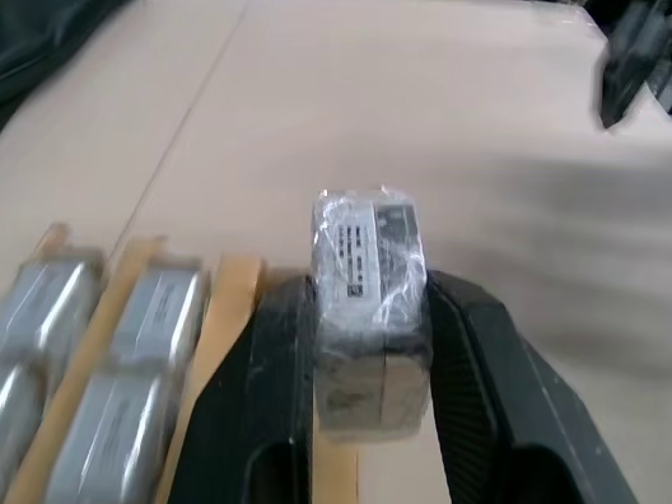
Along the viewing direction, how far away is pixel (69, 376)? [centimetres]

It's 16.9 cm away.

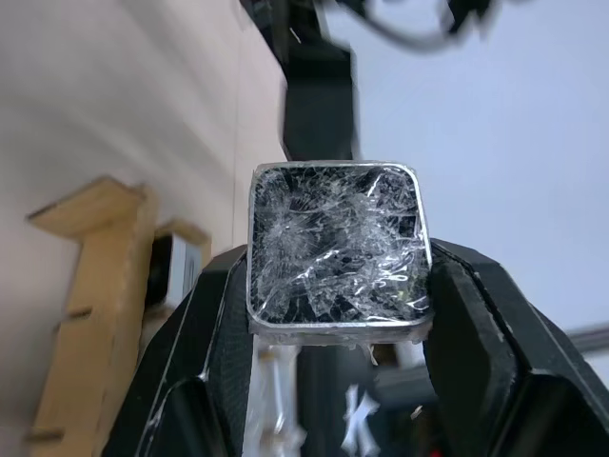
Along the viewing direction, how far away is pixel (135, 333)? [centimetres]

It's 15.6 cm away.

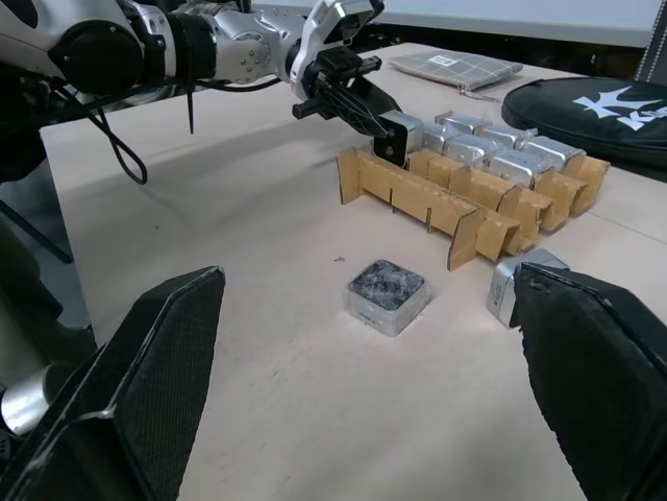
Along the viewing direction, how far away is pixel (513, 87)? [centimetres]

It's 63.9 cm away.

